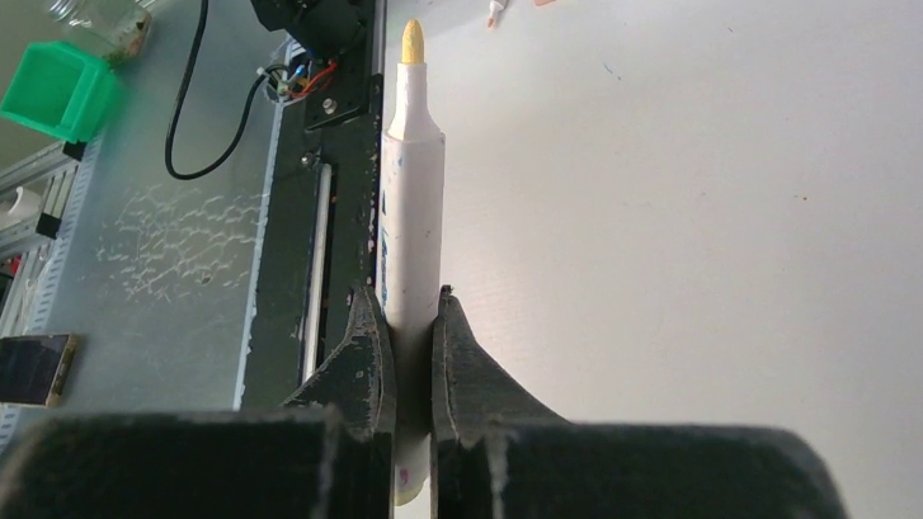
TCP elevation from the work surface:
0.198 m
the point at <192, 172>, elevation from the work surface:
0.000 m
